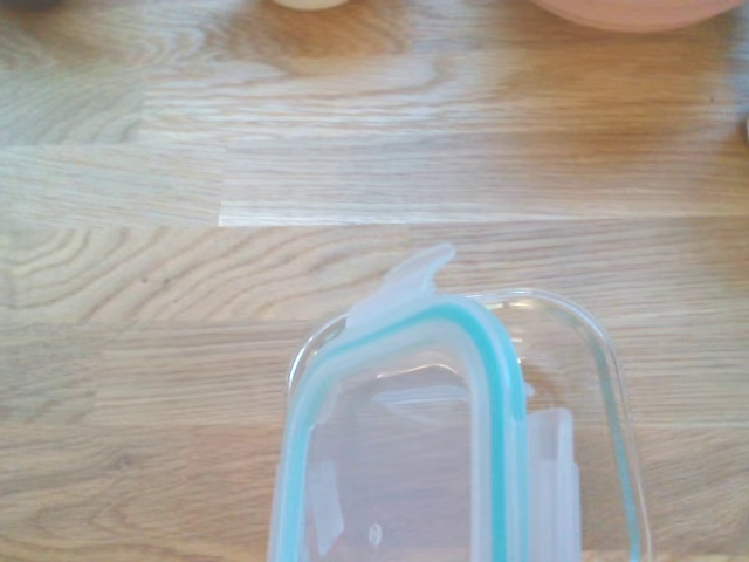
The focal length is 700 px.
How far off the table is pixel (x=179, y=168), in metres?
Its height is 0.000 meters.

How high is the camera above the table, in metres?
The camera is at 0.323 meters.

